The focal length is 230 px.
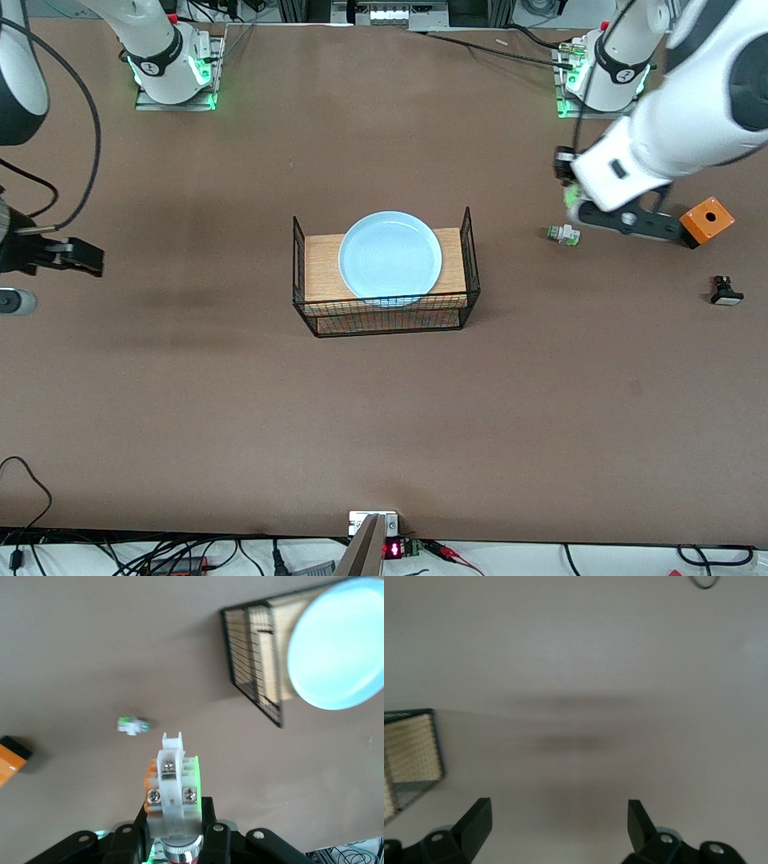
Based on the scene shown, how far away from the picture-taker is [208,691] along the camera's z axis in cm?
53.4

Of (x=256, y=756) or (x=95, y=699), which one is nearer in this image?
(x=95, y=699)

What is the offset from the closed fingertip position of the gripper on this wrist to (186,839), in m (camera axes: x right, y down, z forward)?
(0.006, 0.005, -0.031)

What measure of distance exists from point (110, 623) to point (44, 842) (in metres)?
0.639

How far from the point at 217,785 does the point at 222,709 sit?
22.7 centimetres

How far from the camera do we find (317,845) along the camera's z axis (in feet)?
2.642

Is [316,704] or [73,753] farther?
[73,753]

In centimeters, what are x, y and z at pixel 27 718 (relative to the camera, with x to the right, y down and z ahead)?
(-37.2, -0.8, 51.4)

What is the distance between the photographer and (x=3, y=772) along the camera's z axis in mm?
488

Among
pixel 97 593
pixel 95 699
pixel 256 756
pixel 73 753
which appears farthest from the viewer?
pixel 256 756

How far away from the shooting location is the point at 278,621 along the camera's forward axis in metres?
0.330

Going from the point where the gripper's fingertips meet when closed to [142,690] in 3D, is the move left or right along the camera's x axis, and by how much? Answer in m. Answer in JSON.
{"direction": "left", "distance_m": 0.104}

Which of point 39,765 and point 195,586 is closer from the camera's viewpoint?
point 195,586

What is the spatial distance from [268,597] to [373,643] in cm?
20.8

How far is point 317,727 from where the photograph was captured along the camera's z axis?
1.985ft

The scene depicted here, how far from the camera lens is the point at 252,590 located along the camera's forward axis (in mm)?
458

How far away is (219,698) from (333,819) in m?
0.591

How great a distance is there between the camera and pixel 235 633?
1.415 ft

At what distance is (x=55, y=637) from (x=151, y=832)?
0.469 metres

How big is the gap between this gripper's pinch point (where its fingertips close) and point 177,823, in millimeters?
40

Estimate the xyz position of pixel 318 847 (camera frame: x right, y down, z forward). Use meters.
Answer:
(0.438, 0.443, 0.812)

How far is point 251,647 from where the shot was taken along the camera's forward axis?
350 mm

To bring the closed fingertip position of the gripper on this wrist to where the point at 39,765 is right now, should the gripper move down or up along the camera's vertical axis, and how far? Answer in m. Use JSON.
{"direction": "down", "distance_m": 0.044}

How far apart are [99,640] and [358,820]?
0.946 m

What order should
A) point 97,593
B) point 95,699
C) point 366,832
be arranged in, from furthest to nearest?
point 366,832 > point 95,699 > point 97,593

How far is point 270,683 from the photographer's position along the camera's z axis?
36.6cm

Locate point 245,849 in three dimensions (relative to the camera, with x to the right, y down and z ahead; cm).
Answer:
(2.4, 5.9, 10.7)
